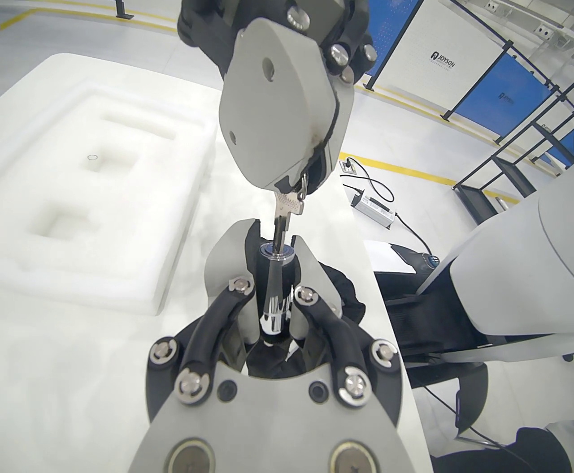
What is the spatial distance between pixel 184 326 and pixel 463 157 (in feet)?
10.96

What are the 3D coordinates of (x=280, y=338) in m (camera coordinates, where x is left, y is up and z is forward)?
(-0.004, -0.053, 0.115)

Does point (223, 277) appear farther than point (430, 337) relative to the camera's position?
No

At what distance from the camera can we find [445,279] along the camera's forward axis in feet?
1.79

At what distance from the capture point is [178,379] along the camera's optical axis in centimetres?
5.8

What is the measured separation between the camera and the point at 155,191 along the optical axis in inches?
9.60

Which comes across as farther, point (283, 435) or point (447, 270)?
point (447, 270)

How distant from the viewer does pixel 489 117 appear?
2959mm

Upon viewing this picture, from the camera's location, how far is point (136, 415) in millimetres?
162

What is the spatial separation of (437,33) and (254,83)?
11.723ft

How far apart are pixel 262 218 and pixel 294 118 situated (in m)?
0.26

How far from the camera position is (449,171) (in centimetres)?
205.6

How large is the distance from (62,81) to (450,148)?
10.798ft

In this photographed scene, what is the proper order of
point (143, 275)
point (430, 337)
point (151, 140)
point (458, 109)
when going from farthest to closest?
point (458, 109)
point (430, 337)
point (151, 140)
point (143, 275)

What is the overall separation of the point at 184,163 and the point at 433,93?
3795 mm

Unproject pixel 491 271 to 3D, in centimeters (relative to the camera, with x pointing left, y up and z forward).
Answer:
(-34.5, -4.9, 31.8)

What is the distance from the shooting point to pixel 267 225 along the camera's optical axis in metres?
0.32

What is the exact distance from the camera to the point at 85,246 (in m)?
0.19

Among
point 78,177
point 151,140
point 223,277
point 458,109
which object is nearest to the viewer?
point 223,277

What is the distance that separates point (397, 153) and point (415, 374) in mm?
1944

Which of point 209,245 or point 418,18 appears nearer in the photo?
point 209,245

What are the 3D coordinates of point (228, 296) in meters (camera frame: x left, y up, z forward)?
(0.017, -0.021, 0.079)

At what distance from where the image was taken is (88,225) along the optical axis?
0.20 metres
